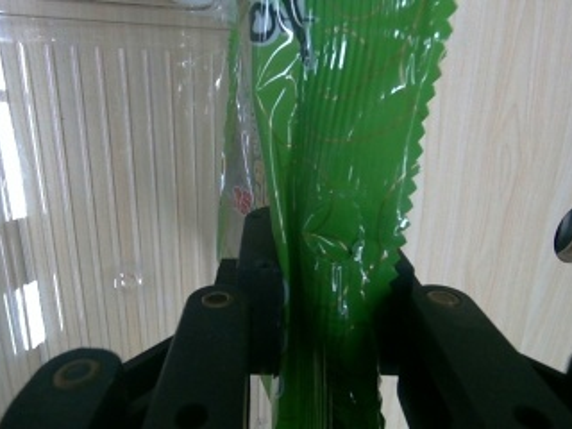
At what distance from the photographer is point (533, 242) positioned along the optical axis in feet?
0.962

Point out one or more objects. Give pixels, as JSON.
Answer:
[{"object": "green snack packet", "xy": [333, 170]}]

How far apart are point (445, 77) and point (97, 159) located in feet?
0.660

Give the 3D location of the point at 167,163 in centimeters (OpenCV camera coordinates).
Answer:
(-6.1, -2.6, 19.7)

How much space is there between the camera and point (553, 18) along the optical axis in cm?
24.7

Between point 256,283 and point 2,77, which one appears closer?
point 256,283

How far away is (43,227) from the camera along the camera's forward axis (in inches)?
7.36

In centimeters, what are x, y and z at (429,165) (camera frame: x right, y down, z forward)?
(9.0, -3.1, 24.7)

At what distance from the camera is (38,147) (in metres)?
0.177

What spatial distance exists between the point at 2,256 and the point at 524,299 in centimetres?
35.0

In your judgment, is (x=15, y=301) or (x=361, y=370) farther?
(x=15, y=301)

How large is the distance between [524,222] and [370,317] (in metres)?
0.263

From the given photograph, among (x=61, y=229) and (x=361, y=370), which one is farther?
(x=61, y=229)

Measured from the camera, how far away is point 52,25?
167mm

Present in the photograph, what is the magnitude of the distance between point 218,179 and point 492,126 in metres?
0.180

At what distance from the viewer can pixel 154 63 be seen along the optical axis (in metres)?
0.183

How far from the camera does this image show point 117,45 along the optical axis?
177 millimetres

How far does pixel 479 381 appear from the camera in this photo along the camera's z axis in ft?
0.174
